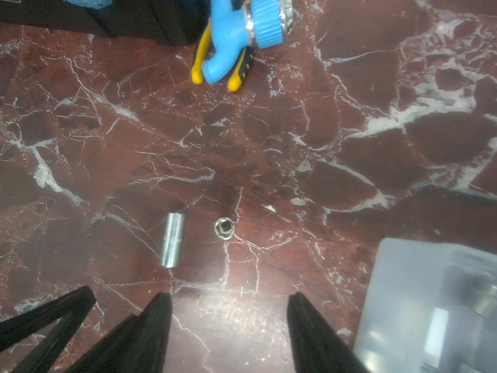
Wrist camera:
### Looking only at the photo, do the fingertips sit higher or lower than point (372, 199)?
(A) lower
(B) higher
(A) lower

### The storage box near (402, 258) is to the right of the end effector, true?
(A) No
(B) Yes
(B) Yes

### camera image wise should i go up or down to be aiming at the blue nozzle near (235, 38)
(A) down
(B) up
(B) up

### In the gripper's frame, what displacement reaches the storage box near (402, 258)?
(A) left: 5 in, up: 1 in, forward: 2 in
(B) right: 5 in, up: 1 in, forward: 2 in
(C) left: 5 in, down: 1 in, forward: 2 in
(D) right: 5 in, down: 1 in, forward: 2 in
(D) right: 5 in, down: 1 in, forward: 2 in

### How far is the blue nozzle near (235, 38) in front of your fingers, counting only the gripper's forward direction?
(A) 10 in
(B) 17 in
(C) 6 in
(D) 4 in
(C) 6 in

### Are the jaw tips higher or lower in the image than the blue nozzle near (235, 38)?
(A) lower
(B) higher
(A) lower

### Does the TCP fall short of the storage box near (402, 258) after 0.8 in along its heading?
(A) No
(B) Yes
(B) Yes

